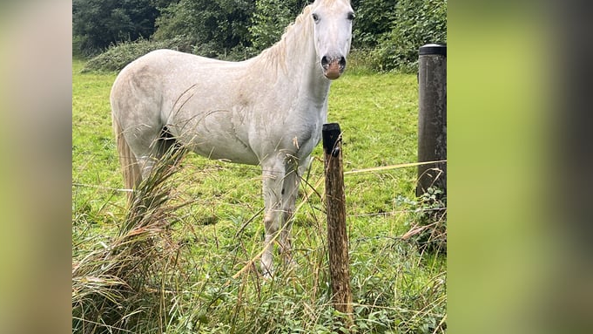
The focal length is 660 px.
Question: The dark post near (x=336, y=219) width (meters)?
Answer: 0.08

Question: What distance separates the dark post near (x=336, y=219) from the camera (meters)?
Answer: 3.15

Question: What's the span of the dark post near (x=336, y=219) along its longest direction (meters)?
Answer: 0.90

